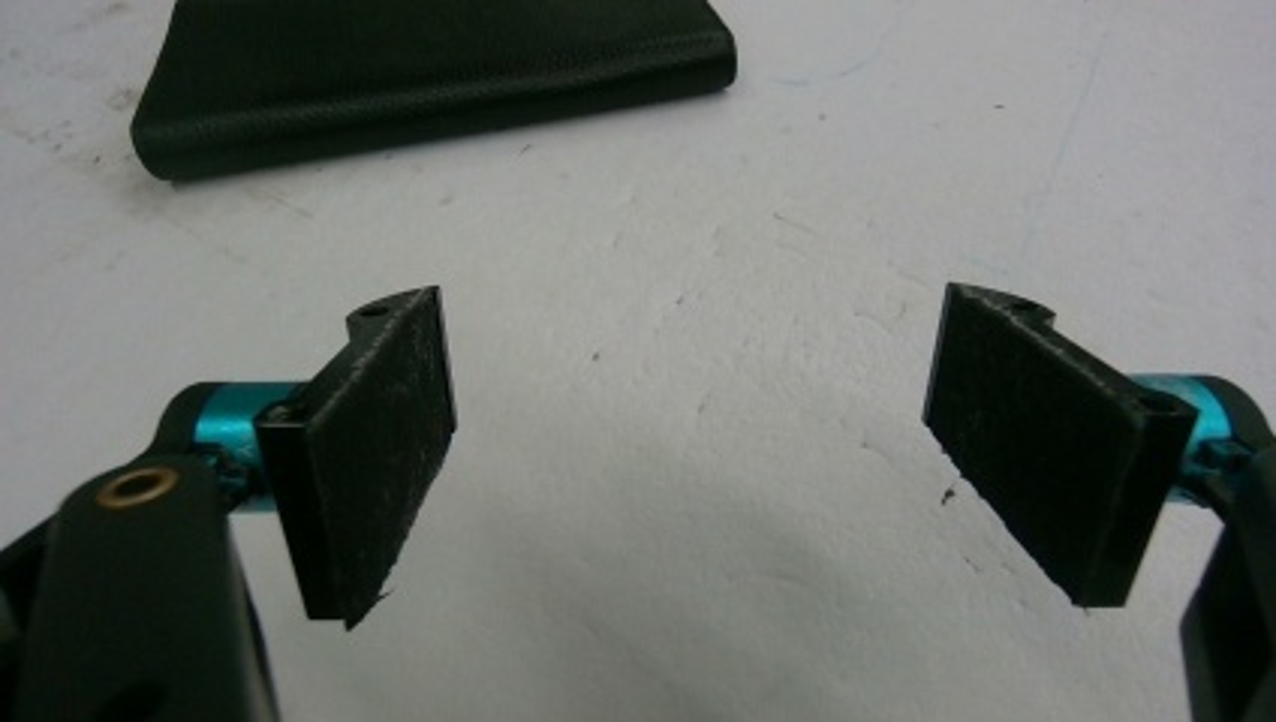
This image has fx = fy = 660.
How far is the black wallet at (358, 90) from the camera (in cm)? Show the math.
Real span ~ 17.6 cm
Endpoints: (145, 90), (708, 90)
Apparent span = 708 - 145 = 563 px
Distance from the camera = focal length * real span / apparent span = 660 * 17.6 / 563 = 20.6 cm
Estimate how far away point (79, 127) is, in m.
0.22
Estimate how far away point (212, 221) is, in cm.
19.2
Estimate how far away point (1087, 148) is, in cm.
20.3
